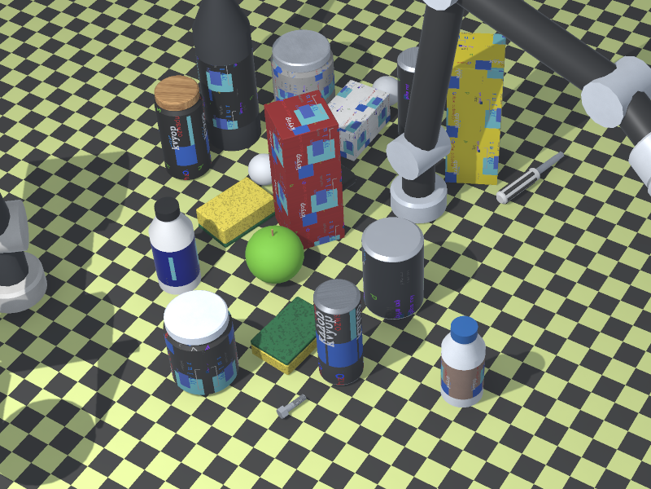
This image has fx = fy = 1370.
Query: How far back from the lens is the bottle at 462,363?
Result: The range from the camera to the bottle at 462,363 is 1.52 m.
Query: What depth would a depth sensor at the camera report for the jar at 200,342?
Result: The jar at 200,342 is at a depth of 1.54 m.
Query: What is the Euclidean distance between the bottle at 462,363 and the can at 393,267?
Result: The can at 393,267 lies at a distance from the bottle at 462,363 of about 0.15 m.
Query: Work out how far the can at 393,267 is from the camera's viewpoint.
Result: The depth of the can at 393,267 is 1.60 m.
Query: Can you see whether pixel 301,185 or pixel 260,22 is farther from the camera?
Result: In this photo, of pixel 301,185 and pixel 260,22, the more distant one is pixel 260,22.
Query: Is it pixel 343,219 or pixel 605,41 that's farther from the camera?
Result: Comparing how far pixel 343,219 and pixel 605,41 are from the camera, the farther is pixel 605,41.
